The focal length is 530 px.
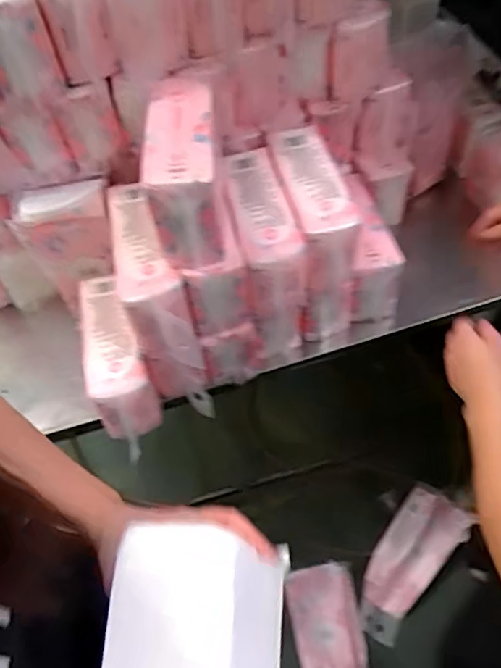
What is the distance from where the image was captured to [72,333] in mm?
1041

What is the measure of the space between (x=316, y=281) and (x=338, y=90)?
362 millimetres

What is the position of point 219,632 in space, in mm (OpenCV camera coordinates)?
(-19, 183, 322)

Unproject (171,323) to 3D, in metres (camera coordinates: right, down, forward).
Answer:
(-0.108, -0.014, 0.718)

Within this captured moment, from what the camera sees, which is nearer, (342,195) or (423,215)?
(342,195)

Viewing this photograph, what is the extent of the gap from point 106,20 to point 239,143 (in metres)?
0.268

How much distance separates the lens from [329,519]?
147.3 centimetres

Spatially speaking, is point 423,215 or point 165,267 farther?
point 423,215

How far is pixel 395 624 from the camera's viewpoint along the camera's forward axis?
1207mm

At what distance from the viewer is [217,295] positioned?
73.0cm

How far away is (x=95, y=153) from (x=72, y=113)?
0.068 meters

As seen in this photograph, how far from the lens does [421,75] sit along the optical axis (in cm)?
93.6

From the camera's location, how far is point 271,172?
83.1 cm

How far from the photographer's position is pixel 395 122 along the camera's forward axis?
0.957 metres

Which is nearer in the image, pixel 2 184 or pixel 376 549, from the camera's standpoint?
pixel 2 184

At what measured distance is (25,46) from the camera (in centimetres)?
66.9

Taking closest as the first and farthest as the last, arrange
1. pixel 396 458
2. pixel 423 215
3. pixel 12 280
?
pixel 12 280 < pixel 423 215 < pixel 396 458

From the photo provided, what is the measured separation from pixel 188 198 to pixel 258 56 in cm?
36.3

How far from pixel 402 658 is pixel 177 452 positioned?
28.81 inches

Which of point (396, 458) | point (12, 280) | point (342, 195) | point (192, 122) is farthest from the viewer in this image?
point (396, 458)

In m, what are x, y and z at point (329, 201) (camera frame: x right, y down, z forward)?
(0.116, -0.194, 0.768)

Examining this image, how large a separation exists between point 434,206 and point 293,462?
719 mm

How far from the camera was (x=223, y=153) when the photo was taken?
850mm
